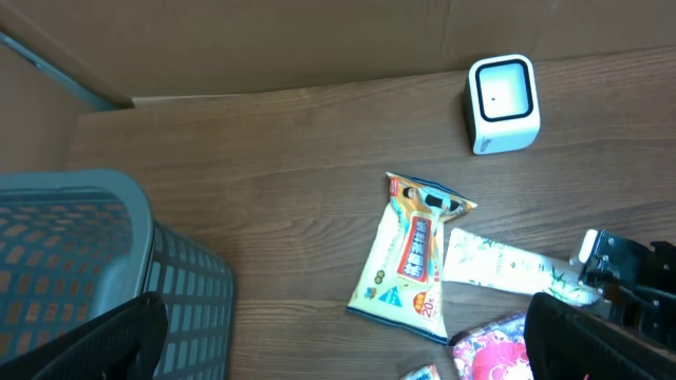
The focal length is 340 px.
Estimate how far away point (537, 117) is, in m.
0.48
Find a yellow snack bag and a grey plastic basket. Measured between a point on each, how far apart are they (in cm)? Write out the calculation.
Yellow snack bag: pixel (397, 291), depth ≈ 46.5 cm
Grey plastic basket: pixel (88, 252), depth ≈ 50.4 cm
Difference in the image plane ≈ 45.4 cm
Depth difference = 50.4 - 46.5 = 3.9 cm
Straight-line distance = sqrt(difference in the image plane^2 + depth difference^2) = sqrt(45.4^2 + 3.9^2) = 45.6 cm
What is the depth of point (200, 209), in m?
0.60
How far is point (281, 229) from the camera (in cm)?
56.1
